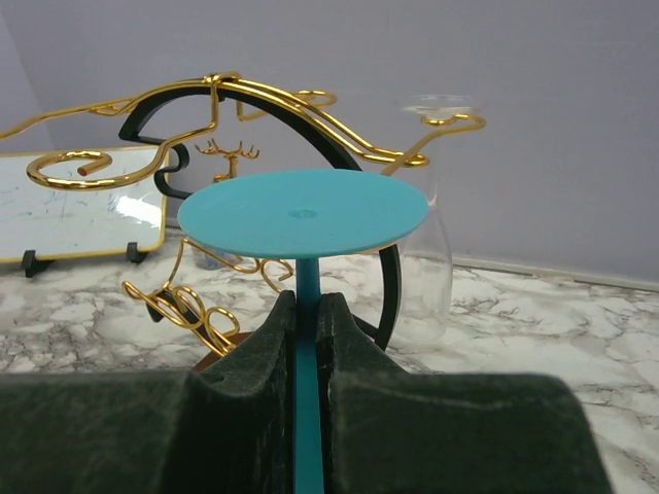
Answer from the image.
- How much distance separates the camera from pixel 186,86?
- 0.261 metres
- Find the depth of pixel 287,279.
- 0.582 metres
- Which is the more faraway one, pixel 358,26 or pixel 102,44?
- pixel 102,44
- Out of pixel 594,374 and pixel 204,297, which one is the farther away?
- pixel 204,297
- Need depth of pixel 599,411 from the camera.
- 0.370 metres
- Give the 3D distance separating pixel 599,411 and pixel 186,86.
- 0.440 metres
